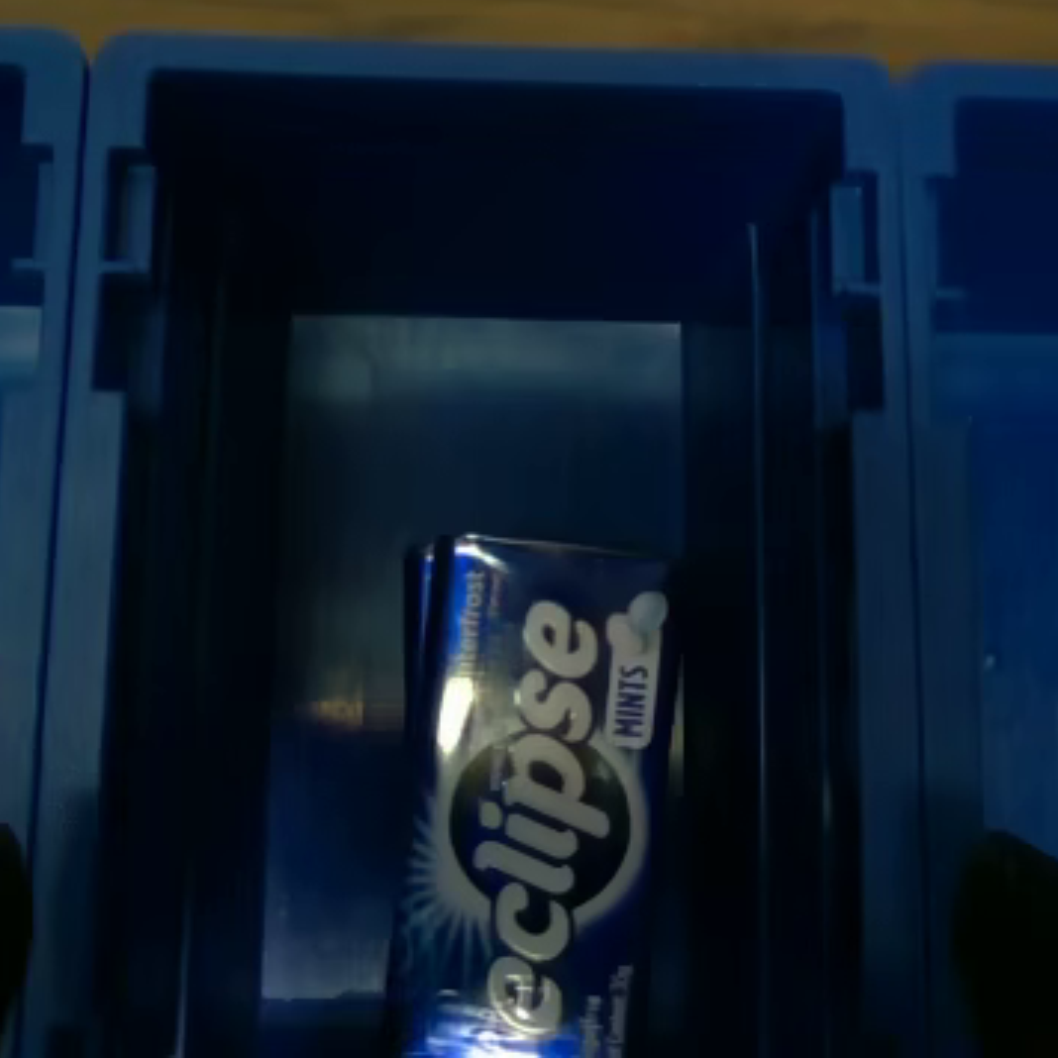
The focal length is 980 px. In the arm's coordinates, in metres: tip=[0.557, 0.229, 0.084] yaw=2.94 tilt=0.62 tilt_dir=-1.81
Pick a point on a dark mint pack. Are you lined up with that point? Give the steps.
Dark mint pack: at (539, 792)
Going straight down, the gripper lands at: (499, 776)
Gap right in the picture ≈ 0.005 m
Gap up in the picture ≈ -0.002 m
Picture right, in the arm's axes = (cos(yaw), sin(yaw)) = (cos(2.94), sin(2.94)) = (-0.980, 0.200)
Picture up, in the arm's axes = (-sin(yaw), cos(yaw)) = (-0.200, -0.980)
Move = gap right × picture right + gap up × picture up = 0.005 × (-0.980, 0.200) + (-0.002) × (-0.200, -0.980) = (-0.004, 0.003) m
Goal = tip + move = (0.557, 0.229) + (-0.004, 0.003) = (0.553, 0.232) m
Length of the move = √((-0.004)² + 0.003²) = 0.005 m
Lined up (within 0.02 m)? 0.005 < 0.02, so yes
